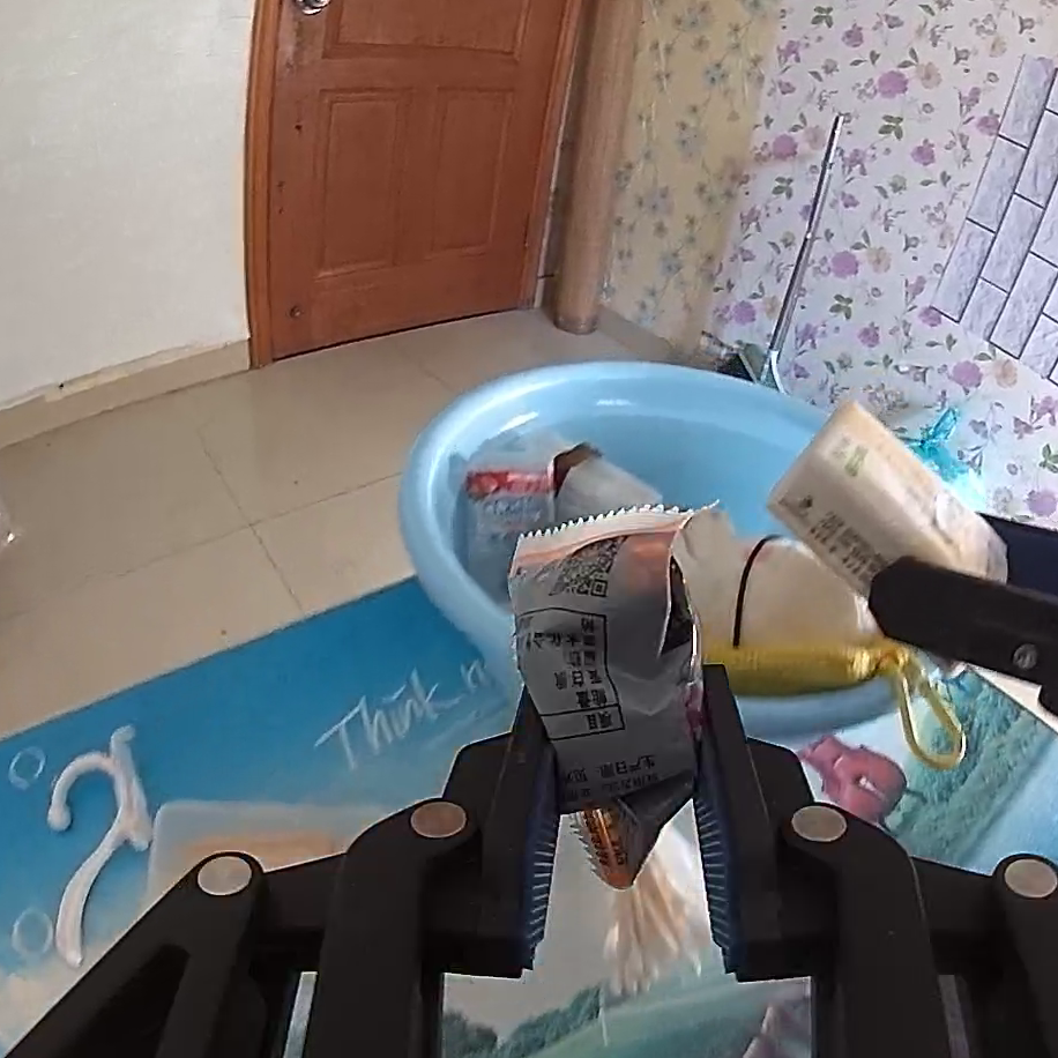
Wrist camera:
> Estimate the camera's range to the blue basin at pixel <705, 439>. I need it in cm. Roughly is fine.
About 41 cm from the camera.
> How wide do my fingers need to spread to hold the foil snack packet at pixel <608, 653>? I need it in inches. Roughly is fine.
I'd put it at 1 in.
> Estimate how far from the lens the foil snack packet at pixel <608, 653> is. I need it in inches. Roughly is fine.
The foil snack packet at pixel <608, 653> sits about 4 in away.
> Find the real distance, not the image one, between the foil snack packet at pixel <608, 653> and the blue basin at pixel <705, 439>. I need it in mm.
Looks like 321 mm.
